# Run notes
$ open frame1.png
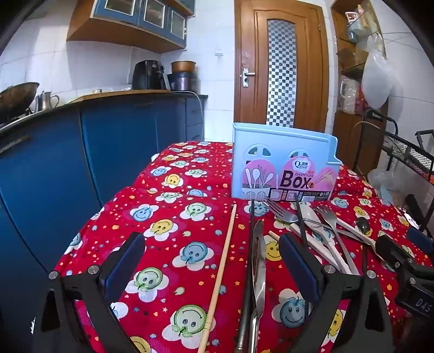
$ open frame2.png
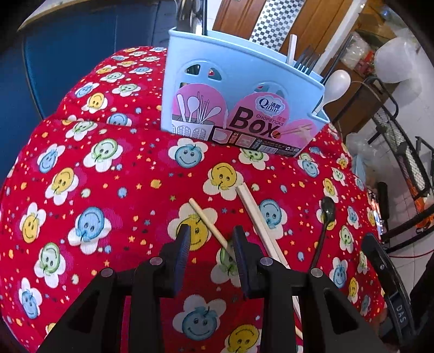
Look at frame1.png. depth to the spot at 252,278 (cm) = 13
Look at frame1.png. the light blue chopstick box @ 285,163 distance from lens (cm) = 22
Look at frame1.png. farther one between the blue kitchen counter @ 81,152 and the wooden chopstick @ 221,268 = blue kitchen counter
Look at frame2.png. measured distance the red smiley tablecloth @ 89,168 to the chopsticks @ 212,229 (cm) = 13
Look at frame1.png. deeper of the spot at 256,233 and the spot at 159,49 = spot at 159,49
